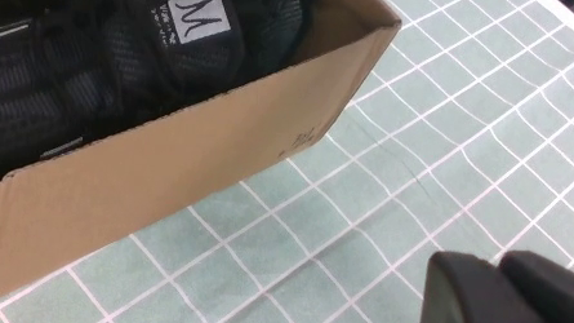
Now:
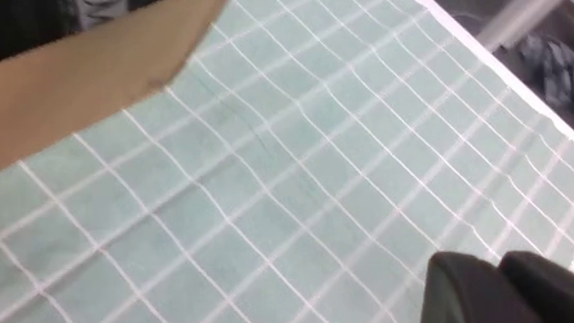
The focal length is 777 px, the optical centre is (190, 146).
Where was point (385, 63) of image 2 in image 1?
[552, 105]
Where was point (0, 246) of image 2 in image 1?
[173, 285]
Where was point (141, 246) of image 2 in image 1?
[305, 291]
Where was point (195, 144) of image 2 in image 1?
[356, 189]
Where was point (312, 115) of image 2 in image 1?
[477, 160]
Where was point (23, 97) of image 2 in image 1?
[199, 146]
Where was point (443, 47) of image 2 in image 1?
out of view
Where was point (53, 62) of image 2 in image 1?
[228, 113]
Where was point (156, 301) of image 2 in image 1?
out of view
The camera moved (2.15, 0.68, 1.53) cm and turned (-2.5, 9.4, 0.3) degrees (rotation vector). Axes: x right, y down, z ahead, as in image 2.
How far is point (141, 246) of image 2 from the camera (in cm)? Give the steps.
Match in image 1: (305, 291)
Lens distortion: small
Without the rotation = (305, 291) rotated by (2.5, -9.4, -0.3) degrees = (177, 254)
Shift in x = 177 - 141 = 36 px
Pixels from centre = 177 - 190 = -13 px
Depth = (focal length · move right - pixels from centre · move ahead) / shift = (777 · 2.15 - (-13) · 1.53) / 36 = (1670.55 - (-19.89)) / 36 = 1690.44 / 36 = 47.0 cm
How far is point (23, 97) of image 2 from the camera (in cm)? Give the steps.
Match in image 1: (199, 146)
Lens distortion: small
Without the rotation = (199, 146) rotated by (2.5, -9.4, -0.3) degrees = (70, 112)
Shift in x = 70 - 23 = 47 px
Pixels from centre = 70 - 190 = -120 px
Depth = (focal length · move right - pixels from centre · move ahead) / shift = (777 · 2.15 - (-120) · 1.53) / 47 = (1670.55 - (-183.6)) / 47 = 1854.15 / 47 = 39.5 cm
